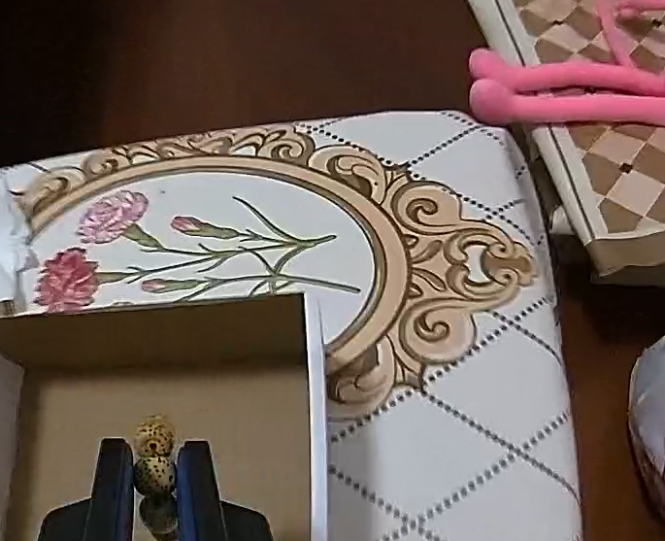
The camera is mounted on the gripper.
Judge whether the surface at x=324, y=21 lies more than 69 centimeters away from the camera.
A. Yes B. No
A
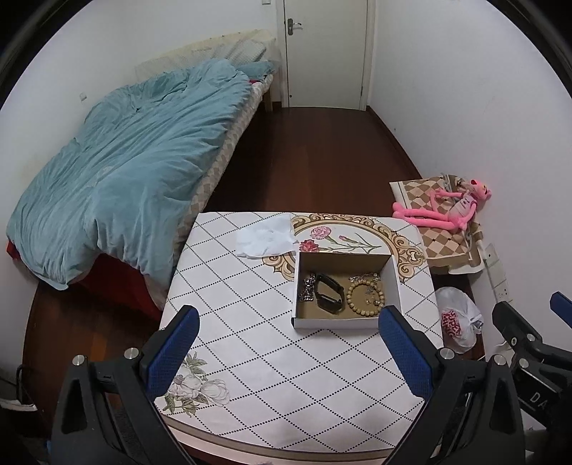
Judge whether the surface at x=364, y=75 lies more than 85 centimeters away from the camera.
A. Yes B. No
A
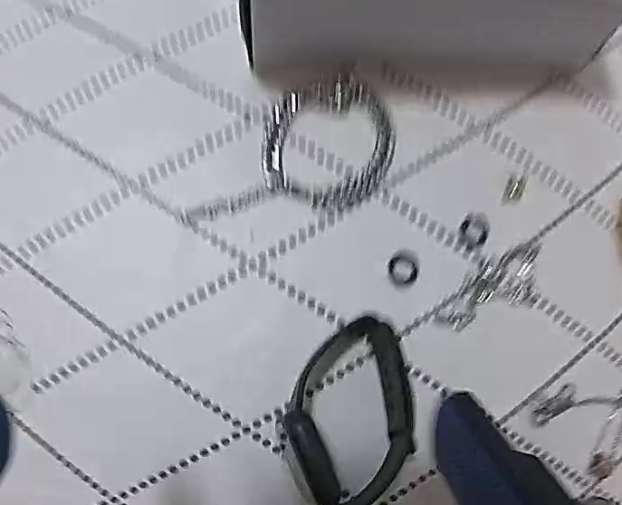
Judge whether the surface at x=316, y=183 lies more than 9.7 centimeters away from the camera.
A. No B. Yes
B
